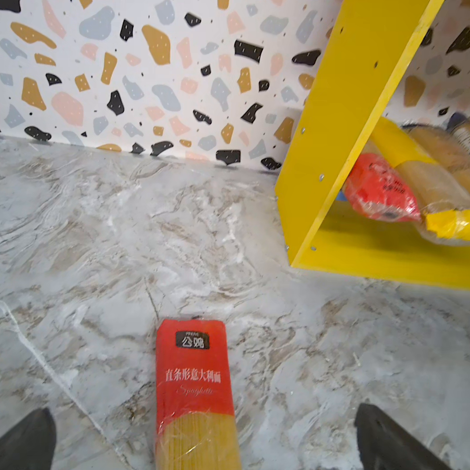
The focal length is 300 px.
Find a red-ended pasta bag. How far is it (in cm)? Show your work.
Location: (378, 192)
Edge pixels: (356, 211), (399, 176)
Apparent size = √((399 − 356)² + (211 − 176)²) = 55 px
True size ≈ 6.3 cm
Distance = focal length × true size / apparent size = 300 × 6.3 / 55 = 34.4 cm
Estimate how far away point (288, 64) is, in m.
0.55
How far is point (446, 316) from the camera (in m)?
0.48
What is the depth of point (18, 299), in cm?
37.8
